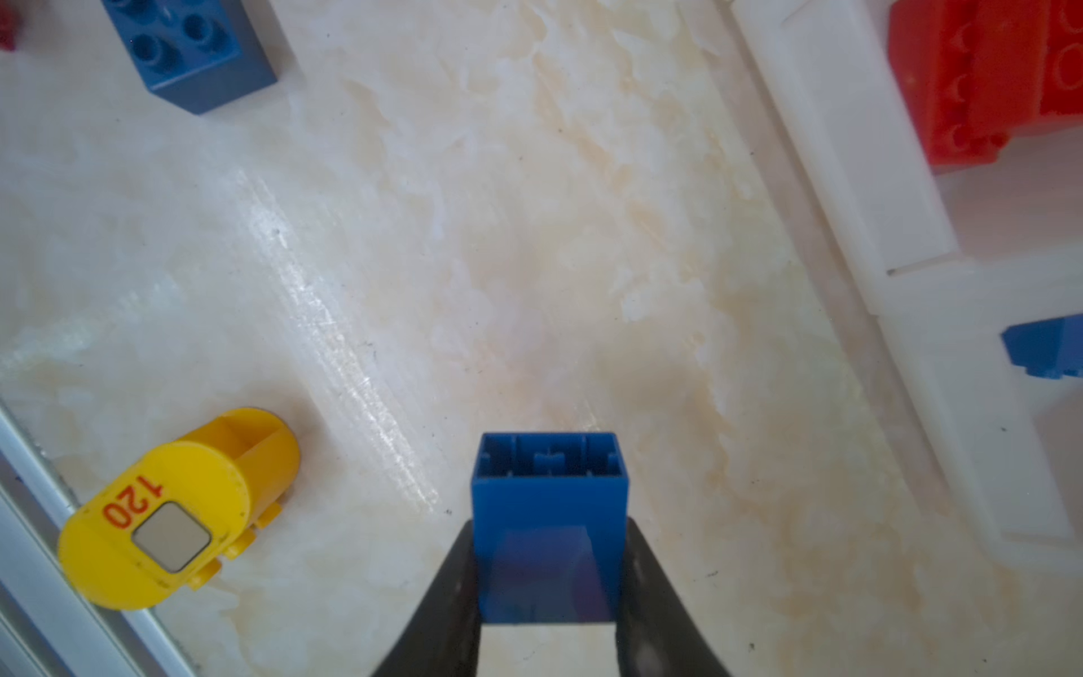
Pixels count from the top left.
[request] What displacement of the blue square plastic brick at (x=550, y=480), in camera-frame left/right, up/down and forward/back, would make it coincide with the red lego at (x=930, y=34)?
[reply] 144 mm to the right, then 131 mm up, then 68 mm forward
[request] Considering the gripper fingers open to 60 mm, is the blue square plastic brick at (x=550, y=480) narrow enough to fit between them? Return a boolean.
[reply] True
